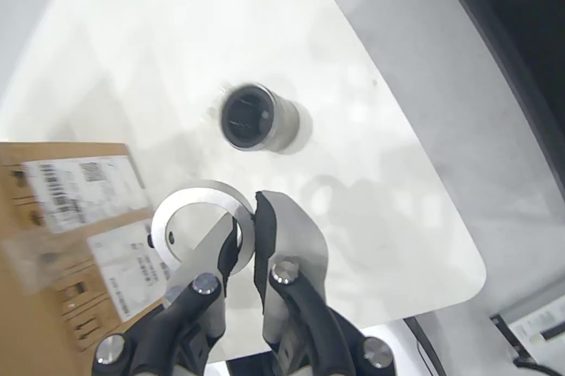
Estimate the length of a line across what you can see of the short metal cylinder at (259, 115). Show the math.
Real span ≈ 4.7 cm
Endpoints: (258, 150), (261, 85)
Span in pixels = √((261 - 258)² + (150 - 85)²) = 65 px
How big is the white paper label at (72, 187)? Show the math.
Real span ≈ 12.1 cm
Endpoints: (36, 199), (133, 169)
Span in pixels = √((133 - 36)² + (199 - 169)²) = 102 px
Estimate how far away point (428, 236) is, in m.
0.22
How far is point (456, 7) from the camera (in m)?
0.58
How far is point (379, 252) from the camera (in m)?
0.24
